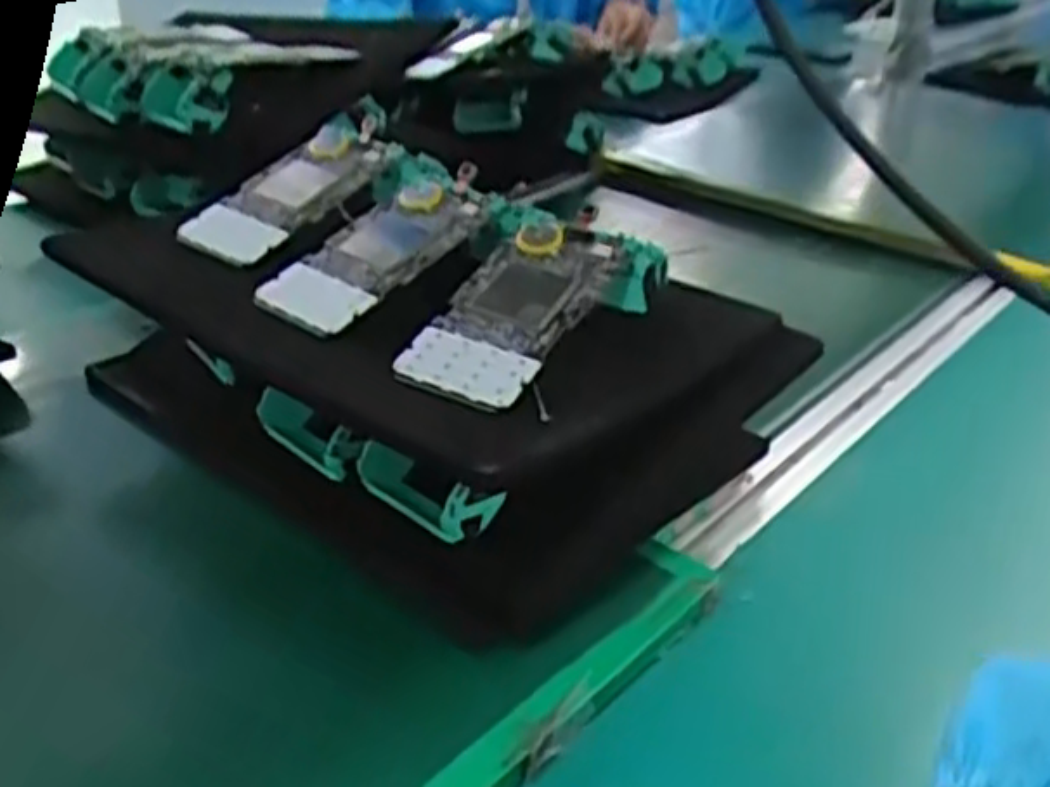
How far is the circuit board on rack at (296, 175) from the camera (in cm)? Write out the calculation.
Edge pixels: (189, 246), (384, 112)
Real size ≈ 14.4 cm
Size in the image = √((384 − 189)² + (246 − 112)²) = 237 px
Focal length ≈ 1110 px
Distance from the camera = focal length × real size ÷ size in the image = 1110 × 14.4 ÷ 237 = 67.4 cm
